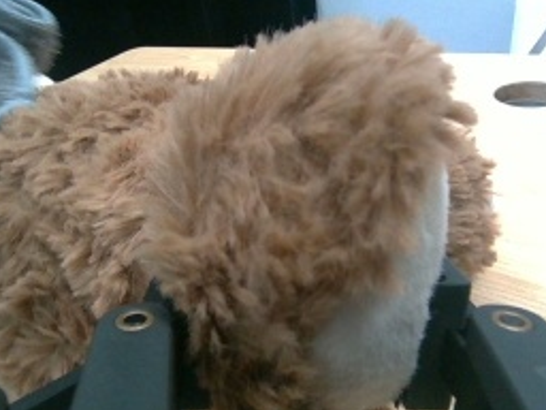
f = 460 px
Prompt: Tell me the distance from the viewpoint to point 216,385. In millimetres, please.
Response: 74 mm

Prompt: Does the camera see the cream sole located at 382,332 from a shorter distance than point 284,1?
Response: yes

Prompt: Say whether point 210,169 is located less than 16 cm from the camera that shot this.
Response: yes

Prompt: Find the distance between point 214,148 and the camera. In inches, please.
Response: 3.0 in

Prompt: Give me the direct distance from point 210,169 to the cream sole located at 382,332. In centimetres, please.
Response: 3.7 cm

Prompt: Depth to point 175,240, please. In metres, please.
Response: 0.075 m

